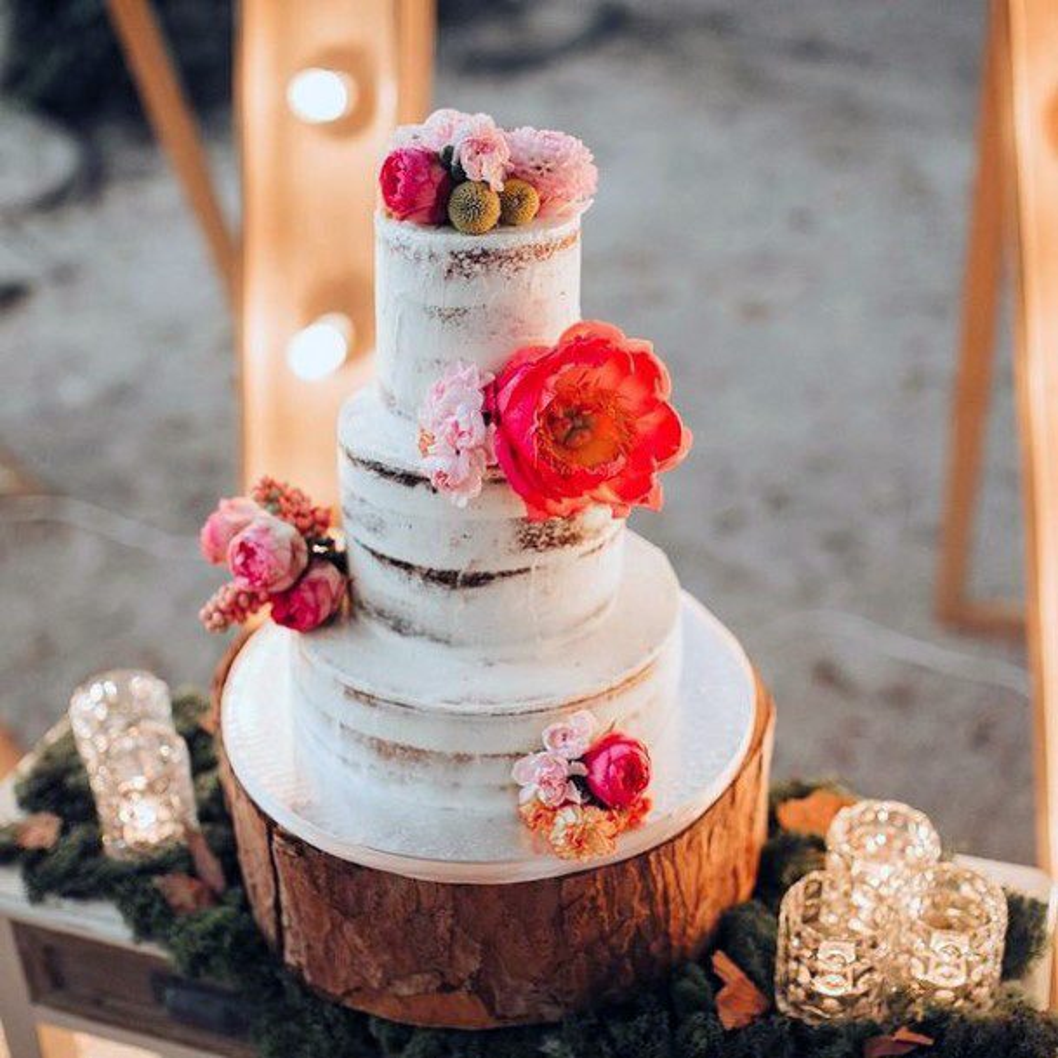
Operator: Checking: how far is the wood slab cake stand at (x=501, y=923) from my camera right now? Reply in plain English.
Robot: The picture puts the wood slab cake stand at (x=501, y=923) at a depth of 1.36 metres.
Operator: Checking: how far is the surface at (x=539, y=582) from my camera right now? Reply in plain English.
Robot: The picture puts the surface at (x=539, y=582) at a depth of 1.37 metres.
Operator: Checking: how far is the glass votive candle holder at (x=831, y=952) from my camera right now? Reply in plain English.
Robot: The picture puts the glass votive candle holder at (x=831, y=952) at a depth of 1.37 metres.
Operator: Checking: how far is the three-tier wedding cake at (x=482, y=591) from my camera right now? Reply in plain English.
Robot: The picture puts the three-tier wedding cake at (x=482, y=591) at a depth of 1.36 metres.
